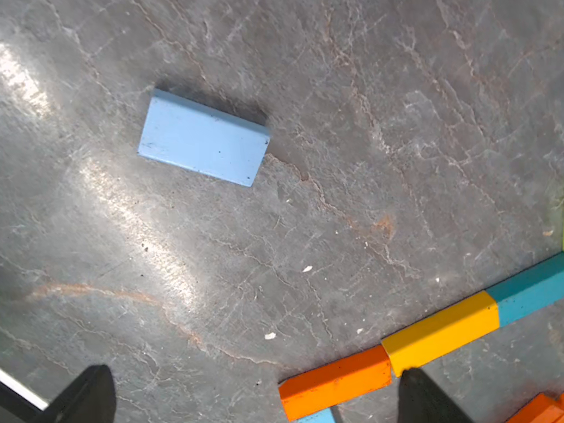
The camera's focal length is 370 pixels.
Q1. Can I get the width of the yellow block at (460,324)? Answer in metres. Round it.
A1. 0.03 metres

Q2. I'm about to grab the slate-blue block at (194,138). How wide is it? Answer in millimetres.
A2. 30 millimetres

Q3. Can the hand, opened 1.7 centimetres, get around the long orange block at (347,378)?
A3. no

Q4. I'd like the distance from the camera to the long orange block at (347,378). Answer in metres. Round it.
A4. 0.28 metres

